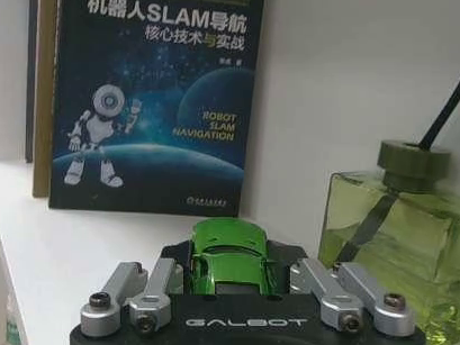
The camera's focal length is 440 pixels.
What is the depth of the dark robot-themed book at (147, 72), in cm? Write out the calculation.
Actual size: about 17.1 cm
Edges: (58, 65), (253, 81)
Apparent size = sqrt((253 - 58)^2 + (81 - 65)^2) = 196 px
Depth = focal length * actual size / apparent size = 440 * 17.1 / 196 = 38.4 cm
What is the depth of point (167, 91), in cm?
39.0
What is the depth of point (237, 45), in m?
0.39
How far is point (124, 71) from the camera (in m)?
0.38
